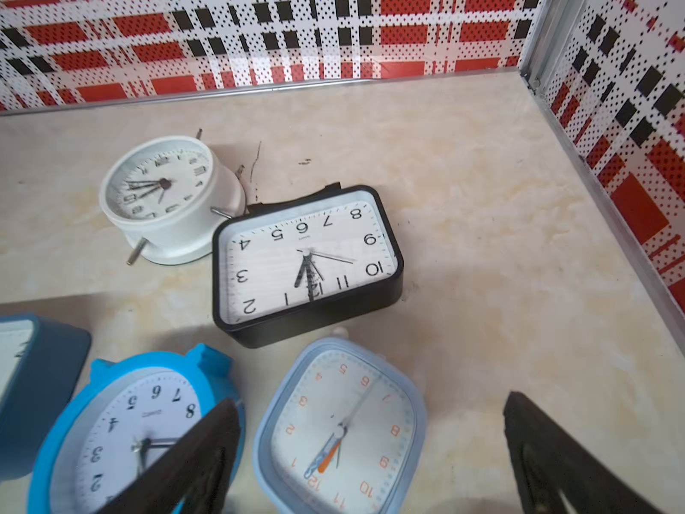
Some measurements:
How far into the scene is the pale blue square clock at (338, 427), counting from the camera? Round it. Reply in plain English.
The range from the camera to the pale blue square clock at (338, 427) is 17 centimetres.
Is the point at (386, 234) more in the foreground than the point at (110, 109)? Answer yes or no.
Yes
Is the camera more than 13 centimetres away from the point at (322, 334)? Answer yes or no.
Yes
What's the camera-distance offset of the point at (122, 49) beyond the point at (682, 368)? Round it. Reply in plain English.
The offset in depth of the point at (122, 49) relative to the point at (682, 368) is 25 centimetres.
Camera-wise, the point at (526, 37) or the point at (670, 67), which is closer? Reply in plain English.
Checking the point at (526, 37) against the point at (670, 67), the one with less depth is the point at (670, 67).
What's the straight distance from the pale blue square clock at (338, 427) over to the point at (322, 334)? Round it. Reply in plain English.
In the real scene, the pale blue square clock at (338, 427) and the point at (322, 334) are separated by 8 centimetres, point to point.
